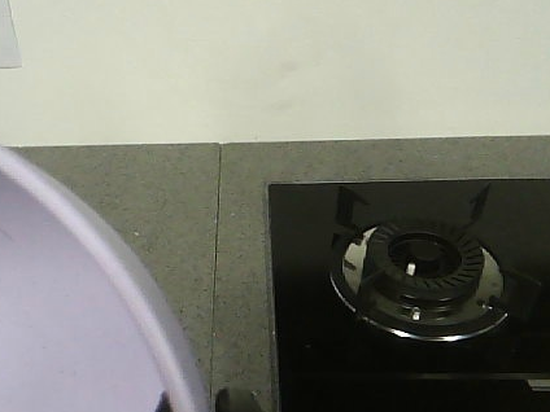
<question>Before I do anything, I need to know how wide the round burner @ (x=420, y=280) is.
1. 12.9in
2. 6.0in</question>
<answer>2</answer>
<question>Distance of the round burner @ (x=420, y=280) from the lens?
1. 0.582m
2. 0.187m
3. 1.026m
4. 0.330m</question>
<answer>1</answer>
